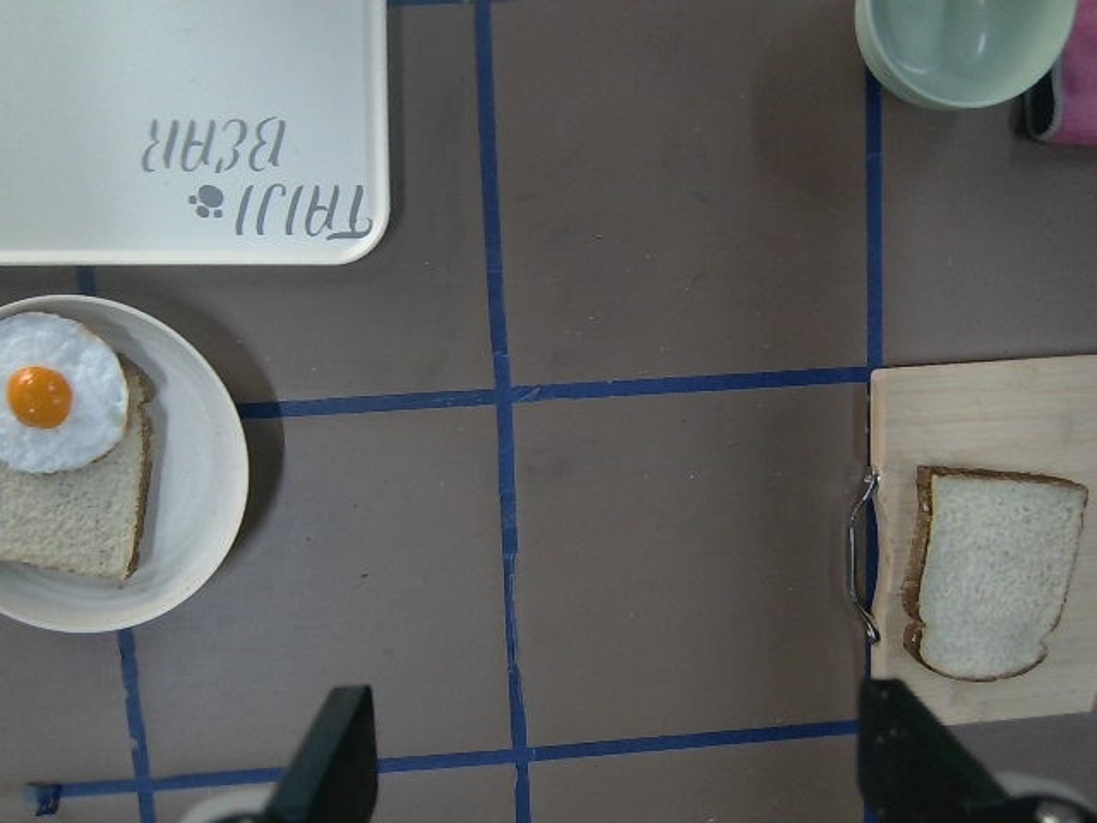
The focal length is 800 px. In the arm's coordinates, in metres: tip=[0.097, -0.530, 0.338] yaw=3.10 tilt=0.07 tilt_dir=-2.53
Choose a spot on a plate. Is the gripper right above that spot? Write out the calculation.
Plate: at (199, 450)
Where the gripper would land: (542, 468)
Offset right in the image ≈ -0.209 m
Offset up in the image ≈ 0.017 m
Image right, in the arm's axes = (cos(yaw), sin(yaw)) = (cos(3.10), sin(3.10)) = (-0.999, 0.042)
Image up, in the arm's axes = (-sin(yaw), cos(yaw)) = (-0.042, -0.999)
Move = offset right × image right + offset up × image up = -0.209 × (-0.999, 0.042) + 0.017 × (-0.042, -0.999) = (0.208, -0.026) m
Goal = tip + move = (0.097, -0.530) + (0.208, -0.026) = (0.305, -0.556) m
Distance to move = √(0.208² + (-0.026)²) = 0.210 m
Lined up (within 0.02 m)? 0.210 ≥ 0.02, so no
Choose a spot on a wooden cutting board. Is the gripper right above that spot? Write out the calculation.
Wooden cutting board: at (1019, 415)
Where the gripper would land: (542, 468)
Offset right in the image ≈ 0.302 m
Offset up in the image ≈ 0.026 m
Image right, in the arm's axes = (cos(yaw), sin(yaw)) = (cos(3.10), sin(3.10)) = (-0.999, 0.042)
Image up, in the arm's axes = (-sin(yaw), cos(yaw)) = (-0.042, -0.999)
Move = offset right × image right + offset up × image up = 0.302 × (-0.999, 0.042) + 0.026 × (-0.042, -0.999) = (-0.303, -0.013) m
Goal = tip + move = (0.097, -0.530) + (-0.303, -0.013) = (-0.206, -0.543) m
Distance to move = √((-0.303)² + (-0.013)²) = 0.303 m
Lined up (within 0.02 m)? 0.303 ≥ 0.02, so no
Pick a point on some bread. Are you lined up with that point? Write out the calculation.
Bread: at (1000, 532)
Where the gripper would land: (542, 468)
Offset right in the image ≈ 0.285 m
Offset up in the image ≈ -0.046 m
Image right, in the arm's axes = (cos(yaw), sin(yaw)) = (cos(3.10), sin(3.10)) = (-0.999, 0.042)
Image up, in the arm's axes = (-sin(yaw), cos(yaw)) = (-0.042, -0.999)
Move = offset right × image right + offset up × image up = 0.285 × (-0.999, 0.042) + (-0.046) × (-0.042, -0.999) = (-0.283, 0.058) m
Goal = tip + move = (0.097, -0.530) + (-0.283, 0.058) = (-0.186, -0.472) m
Distance to move = √((-0.283)² + 0.058²) = 0.289 m
Lined up (within 0.02 m)? 0.289 ≥ 0.02, so no
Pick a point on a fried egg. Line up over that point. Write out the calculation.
Fried egg: at (65, 393)
Where the gripper would land: (542, 468)
Offset right in the image ≈ -0.272 m
Offset up in the image ≈ 0.055 m
Image right, in the arm's axes = (cos(yaw), sin(yaw)) = (cos(3.10), sin(3.10)) = (-0.999, 0.042)
Image up, in the arm's axes = (-sin(yaw), cos(yaw)) = (-0.042, -0.999)
Move = offset right × image right + offset up × image up = -0.272 × (-0.999, 0.042) + 0.055 × (-0.042, -0.999) = (0.269, -0.066) m
Goal = tip + move = (0.097, -0.530) + (0.269, -0.066) = (0.366, -0.596) m
Distance to move = √(0.269² + (-0.066)²) = 0.277 m
Lined up to begin with (within 0.02 m)? 0.277 ≥ 0.02, so no
